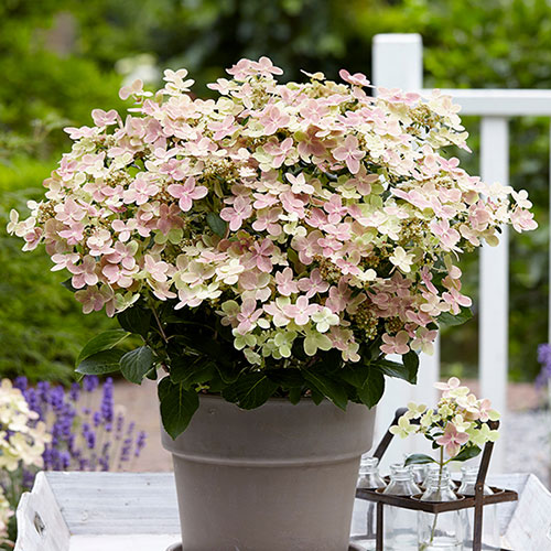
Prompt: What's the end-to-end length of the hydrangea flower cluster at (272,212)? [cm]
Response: 57

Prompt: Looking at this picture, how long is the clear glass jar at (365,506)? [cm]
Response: 12

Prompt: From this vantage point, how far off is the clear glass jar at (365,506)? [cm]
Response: 185

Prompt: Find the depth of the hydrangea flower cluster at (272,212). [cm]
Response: 151

